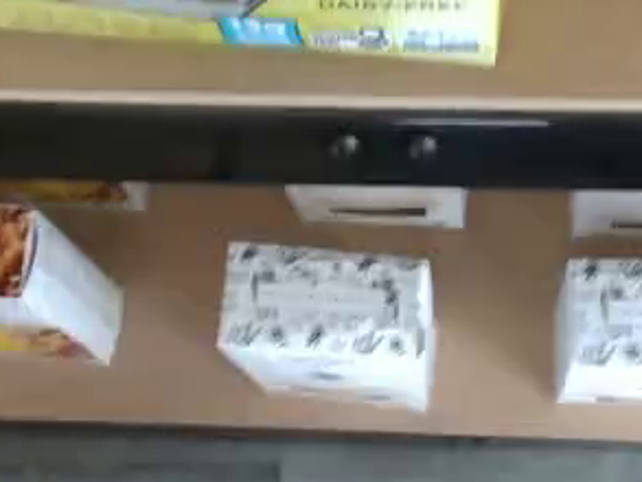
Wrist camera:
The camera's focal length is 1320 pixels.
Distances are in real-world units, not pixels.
The distance separating the point at <452, 386> and the point at <218, 364> is roughly 0.18 m.
The estimated depth of the point at <66, 421> from the camera is 1.05 m.
Measured from the camera, the point at <218, 364> is 0.98 m away.
As far as I can tell, the point at <505, 437> is 0.94 m from the camera.
The range from the camera to the point at <110, 136> is 0.36 m.
